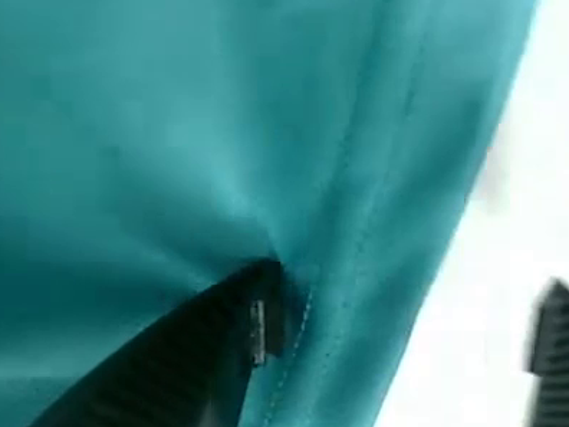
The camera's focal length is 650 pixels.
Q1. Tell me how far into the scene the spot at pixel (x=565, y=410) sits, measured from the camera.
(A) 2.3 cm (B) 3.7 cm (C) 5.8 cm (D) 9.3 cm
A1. D

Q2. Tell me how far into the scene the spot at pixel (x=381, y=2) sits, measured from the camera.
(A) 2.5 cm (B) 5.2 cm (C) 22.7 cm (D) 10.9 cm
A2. D

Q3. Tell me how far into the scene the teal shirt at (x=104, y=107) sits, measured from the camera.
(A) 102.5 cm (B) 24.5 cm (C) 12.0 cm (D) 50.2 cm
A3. C

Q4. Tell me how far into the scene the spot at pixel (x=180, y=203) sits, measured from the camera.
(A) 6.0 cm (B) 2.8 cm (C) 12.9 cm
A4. C

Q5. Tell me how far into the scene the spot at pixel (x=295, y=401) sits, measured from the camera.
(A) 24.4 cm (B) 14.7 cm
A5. B

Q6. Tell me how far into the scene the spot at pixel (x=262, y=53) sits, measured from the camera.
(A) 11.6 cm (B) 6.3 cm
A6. A

